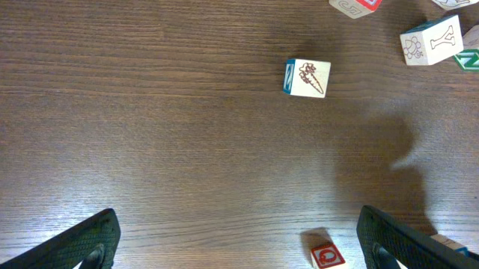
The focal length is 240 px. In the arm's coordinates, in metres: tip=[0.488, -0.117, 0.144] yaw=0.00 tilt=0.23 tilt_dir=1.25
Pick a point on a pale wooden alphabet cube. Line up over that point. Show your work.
Pale wooden alphabet cube: pixel (431, 42)
Where the gripper would land: (227, 132)
Offset right in the image ≈ 0.169 m
Offset up in the image ≈ 0.085 m
Image right, in the arm's axes = (cos(yaw), sin(yaw)) = (cos(0.00), sin(0.00)) = (1.000, 0.000)
Image up, in the arm's axes = (-sin(yaw), cos(yaw)) = (0.000, 1.000)
Move = offset right × image right + offset up × image up = 0.169 × (1.000, 0.000) + 0.085 × (0.000, 1.000) = (0.169, 0.085) m
New position = tip + move = (0.488, -0.117) + (0.169, 0.085) = (0.657, -0.032) m
Distance to move = √(0.169² + 0.085²) = 0.189 m
Lined up already (within 0.02 m)? 0.189 ≥ 0.02, so no
